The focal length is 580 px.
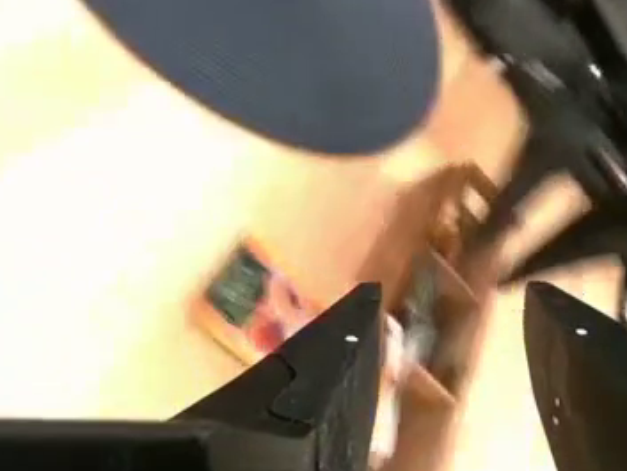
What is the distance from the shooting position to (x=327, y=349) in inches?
3.00

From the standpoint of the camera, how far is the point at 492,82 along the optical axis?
0.61 metres

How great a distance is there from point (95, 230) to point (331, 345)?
0.24 meters

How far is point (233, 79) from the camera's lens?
0.38 m

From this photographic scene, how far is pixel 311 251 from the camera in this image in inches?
14.59

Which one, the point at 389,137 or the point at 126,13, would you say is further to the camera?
the point at 389,137

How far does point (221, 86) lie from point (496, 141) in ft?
1.05

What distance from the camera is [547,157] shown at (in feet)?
0.77

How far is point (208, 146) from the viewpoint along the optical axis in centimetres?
34.8

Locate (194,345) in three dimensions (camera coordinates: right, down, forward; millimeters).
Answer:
(-58, 55, 302)

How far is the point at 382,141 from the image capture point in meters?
0.45

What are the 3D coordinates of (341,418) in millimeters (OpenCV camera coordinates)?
(4, 23, 75)

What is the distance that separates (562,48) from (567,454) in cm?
18.1

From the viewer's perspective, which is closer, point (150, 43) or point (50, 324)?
point (50, 324)

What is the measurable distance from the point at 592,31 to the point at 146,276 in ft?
2.70

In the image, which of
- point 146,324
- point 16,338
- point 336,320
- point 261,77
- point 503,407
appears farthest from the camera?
point 503,407

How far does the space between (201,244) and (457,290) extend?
0.17 meters

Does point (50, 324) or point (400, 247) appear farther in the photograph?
point (400, 247)

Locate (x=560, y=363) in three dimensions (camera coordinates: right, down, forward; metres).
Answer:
(0.037, 0.019, 0.083)

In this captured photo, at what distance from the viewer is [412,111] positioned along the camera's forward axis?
493 mm

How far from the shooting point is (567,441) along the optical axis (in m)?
0.08

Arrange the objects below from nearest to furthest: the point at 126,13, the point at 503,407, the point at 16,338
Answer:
the point at 16,338
the point at 126,13
the point at 503,407

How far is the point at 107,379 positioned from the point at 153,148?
123 millimetres
